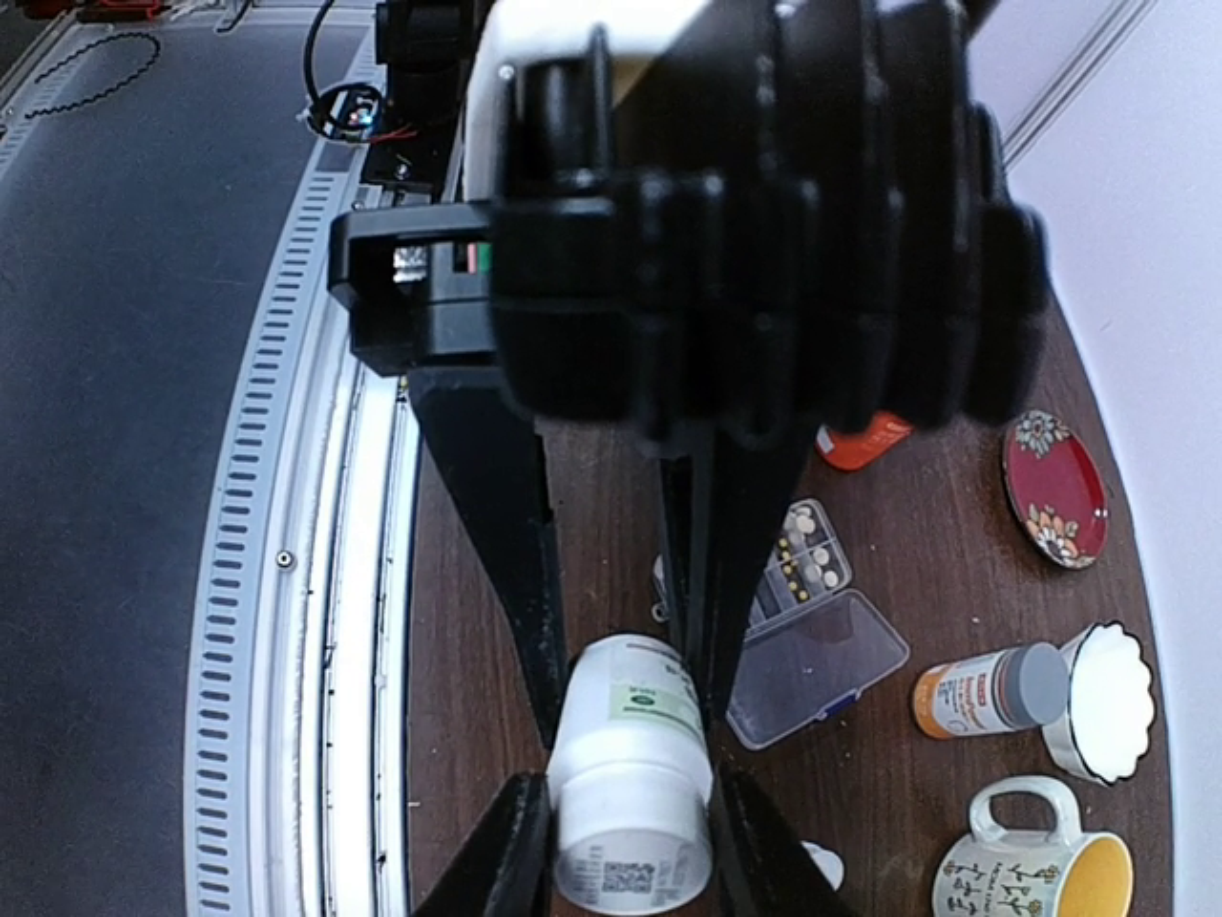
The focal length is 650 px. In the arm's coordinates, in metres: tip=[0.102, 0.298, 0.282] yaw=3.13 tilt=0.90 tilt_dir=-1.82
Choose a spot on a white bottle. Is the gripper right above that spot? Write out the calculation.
White bottle: pixel (631, 772)
Where the gripper would land: (630, 800)
Error right in the image: about -0.001 m
Error up in the image: about 0.005 m
Image right, in the arm's axes = (cos(yaw), sin(yaw)) = (cos(3.13), sin(3.13)) = (-1.000, 0.012)
Image up, in the arm's axes = (-sin(yaw), cos(yaw)) = (-0.012, -1.000)
Move = error right * image right + error up * image up = -0.001 * (-1.000, 0.012) + 0.005 * (-0.012, -1.000) = (0.001, -0.005) m
Target = tip + move = (0.102, 0.298) + (0.001, -0.005) = (0.103, 0.293) m
Distance to move = sqrt(0.001^2 + (-0.005)^2) = 0.005 m
Lined up (within 0.02 m)? 0.005 < 0.02, so yes
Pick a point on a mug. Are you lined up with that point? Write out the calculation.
Mug: pixel (1062, 870)
Where the gripper would land: (630, 800)
Error right in the image: about 0.303 m
Error up in the image: about -0.096 m
Image right, in the arm's axes = (cos(yaw), sin(yaw)) = (cos(3.13), sin(3.13)) = (-1.000, 0.012)
Image up, in the arm's axes = (-sin(yaw), cos(yaw)) = (-0.012, -1.000)
Move = error right * image right + error up * image up = 0.303 * (-1.000, 0.012) + (-0.096) * (-0.012, -1.000) = (-0.302, 0.100) m
Target = tip + move = (0.102, 0.298) + (-0.302, 0.100) = (-0.200, 0.398) m
Distance to move = sqrt((-0.302)^2 + 0.100^2) = 0.318 m
Lined up (within 0.02 m)? 0.318 >= 0.02, so no
